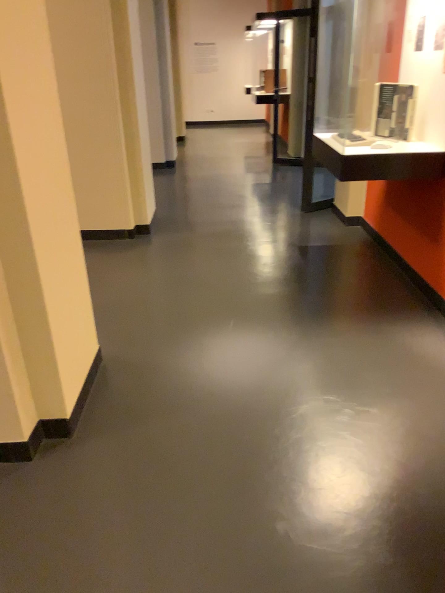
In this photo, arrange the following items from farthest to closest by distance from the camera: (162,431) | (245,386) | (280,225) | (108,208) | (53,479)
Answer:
(280,225)
(108,208)
(245,386)
(162,431)
(53,479)

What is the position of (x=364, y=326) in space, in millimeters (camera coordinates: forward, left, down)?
(2775, -806, 207)

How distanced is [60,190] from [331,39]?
358 centimetres

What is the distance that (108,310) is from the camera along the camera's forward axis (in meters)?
3.06

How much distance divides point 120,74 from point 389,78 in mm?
2042

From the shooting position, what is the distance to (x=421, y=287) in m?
3.19

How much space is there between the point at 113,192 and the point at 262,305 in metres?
1.89

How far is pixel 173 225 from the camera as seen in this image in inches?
183

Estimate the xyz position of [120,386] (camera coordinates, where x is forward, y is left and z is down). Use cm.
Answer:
(232, 48, 46)

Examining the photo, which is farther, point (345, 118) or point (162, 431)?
point (345, 118)

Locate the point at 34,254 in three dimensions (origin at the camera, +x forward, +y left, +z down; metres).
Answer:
(1.70, 0.65, -0.12)

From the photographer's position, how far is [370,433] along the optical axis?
1.98 metres

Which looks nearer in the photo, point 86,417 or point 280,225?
point 86,417

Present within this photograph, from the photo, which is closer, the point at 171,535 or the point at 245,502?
the point at 171,535

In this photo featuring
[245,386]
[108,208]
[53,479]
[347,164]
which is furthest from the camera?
[108,208]

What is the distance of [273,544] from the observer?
153cm

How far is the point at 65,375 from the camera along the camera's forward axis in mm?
1985

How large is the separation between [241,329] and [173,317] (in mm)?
432

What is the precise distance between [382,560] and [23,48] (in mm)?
1967

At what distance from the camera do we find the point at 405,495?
1692 millimetres

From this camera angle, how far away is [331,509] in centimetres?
164

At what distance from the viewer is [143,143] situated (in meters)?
4.32

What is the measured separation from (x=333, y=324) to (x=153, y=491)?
149cm
